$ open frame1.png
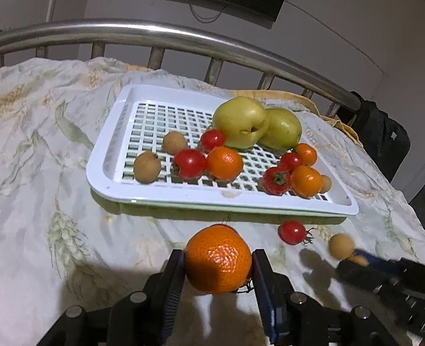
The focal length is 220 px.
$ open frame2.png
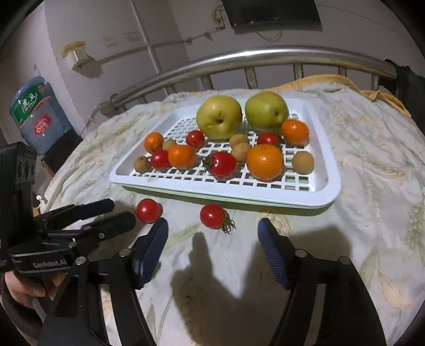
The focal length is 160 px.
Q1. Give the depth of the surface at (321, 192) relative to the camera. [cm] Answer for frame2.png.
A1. 11.7 cm

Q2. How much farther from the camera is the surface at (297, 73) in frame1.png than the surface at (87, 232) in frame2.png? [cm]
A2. 42.1 cm

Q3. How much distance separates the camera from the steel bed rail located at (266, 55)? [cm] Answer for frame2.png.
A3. 32.5 cm

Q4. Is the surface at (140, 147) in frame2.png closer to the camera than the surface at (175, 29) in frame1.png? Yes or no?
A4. yes

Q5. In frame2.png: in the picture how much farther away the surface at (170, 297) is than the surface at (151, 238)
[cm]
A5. 2.7 cm

